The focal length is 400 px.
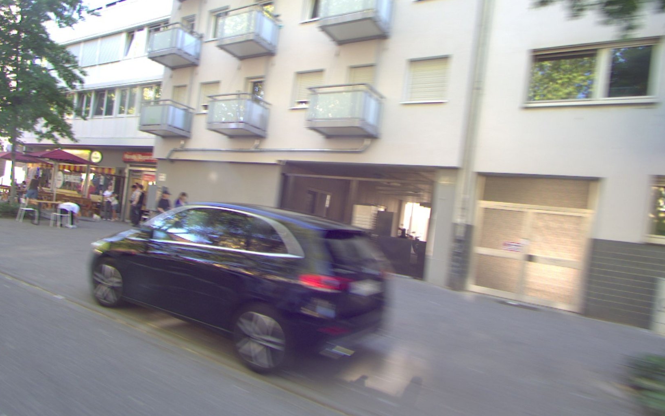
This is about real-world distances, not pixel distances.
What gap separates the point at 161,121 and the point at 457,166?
10.7 m

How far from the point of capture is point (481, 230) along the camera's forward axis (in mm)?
10536

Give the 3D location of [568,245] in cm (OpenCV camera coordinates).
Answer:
(544, 85, 955)

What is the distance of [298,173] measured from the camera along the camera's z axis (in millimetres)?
14830

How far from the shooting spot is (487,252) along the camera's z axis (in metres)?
10.4

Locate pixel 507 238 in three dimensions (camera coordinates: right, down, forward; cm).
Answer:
(433, 72, 1021)

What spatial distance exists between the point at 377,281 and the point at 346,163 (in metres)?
7.93

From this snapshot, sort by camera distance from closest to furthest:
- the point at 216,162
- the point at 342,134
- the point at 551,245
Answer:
1. the point at 551,245
2. the point at 342,134
3. the point at 216,162

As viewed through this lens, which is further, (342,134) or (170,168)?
(170,168)

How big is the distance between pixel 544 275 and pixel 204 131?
1218 centimetres

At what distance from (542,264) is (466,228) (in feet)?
6.14

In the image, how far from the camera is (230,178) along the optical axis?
14.7 metres

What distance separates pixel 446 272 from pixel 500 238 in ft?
5.05

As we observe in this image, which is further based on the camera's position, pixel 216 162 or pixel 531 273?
pixel 216 162

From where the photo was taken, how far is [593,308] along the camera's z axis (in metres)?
8.84

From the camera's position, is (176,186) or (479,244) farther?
(176,186)

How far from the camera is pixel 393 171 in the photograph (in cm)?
1268

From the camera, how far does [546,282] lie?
9.70 metres

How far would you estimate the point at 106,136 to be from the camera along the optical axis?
62.7 ft

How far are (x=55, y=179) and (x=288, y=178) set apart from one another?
1777 cm

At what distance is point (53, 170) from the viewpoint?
2355cm

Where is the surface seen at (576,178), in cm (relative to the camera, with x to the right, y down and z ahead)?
(556, -64, 950)

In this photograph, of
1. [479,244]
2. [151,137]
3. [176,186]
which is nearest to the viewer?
[479,244]
